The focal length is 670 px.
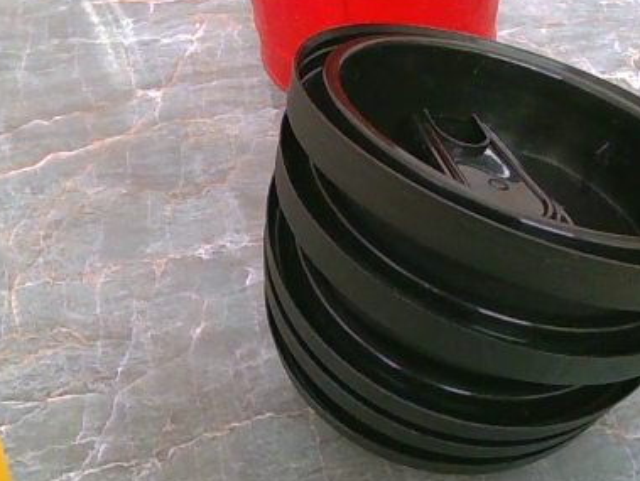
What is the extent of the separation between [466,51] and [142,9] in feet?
0.622

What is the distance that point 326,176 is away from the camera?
10.5 cm

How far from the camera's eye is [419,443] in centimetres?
12.9

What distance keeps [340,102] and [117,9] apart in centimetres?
22.1

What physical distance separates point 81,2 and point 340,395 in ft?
0.808

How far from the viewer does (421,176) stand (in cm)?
9.5

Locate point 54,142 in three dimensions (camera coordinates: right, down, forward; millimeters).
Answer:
(-97, -36, 243)

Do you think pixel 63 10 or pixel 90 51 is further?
pixel 63 10

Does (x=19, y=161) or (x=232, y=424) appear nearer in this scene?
(x=232, y=424)

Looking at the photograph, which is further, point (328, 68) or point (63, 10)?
point (63, 10)

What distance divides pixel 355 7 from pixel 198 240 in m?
0.086

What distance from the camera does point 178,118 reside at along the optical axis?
244mm

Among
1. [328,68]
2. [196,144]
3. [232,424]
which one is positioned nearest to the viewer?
[328,68]

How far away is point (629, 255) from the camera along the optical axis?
0.096 meters

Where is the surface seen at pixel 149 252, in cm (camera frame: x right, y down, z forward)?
(-5.3, 0.4, 20.8)

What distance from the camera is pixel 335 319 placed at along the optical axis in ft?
0.401

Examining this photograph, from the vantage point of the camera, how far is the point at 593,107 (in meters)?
0.148

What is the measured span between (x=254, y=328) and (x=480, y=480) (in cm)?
7.1

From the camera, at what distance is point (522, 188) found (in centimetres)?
13.2

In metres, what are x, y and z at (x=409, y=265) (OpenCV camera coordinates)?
(0.014, 0.004, 0.103)

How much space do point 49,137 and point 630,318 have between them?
0.694 ft

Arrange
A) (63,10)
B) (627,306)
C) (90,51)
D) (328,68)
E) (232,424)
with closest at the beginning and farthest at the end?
(627,306) < (328,68) < (232,424) < (90,51) < (63,10)

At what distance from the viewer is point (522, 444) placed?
0.418ft
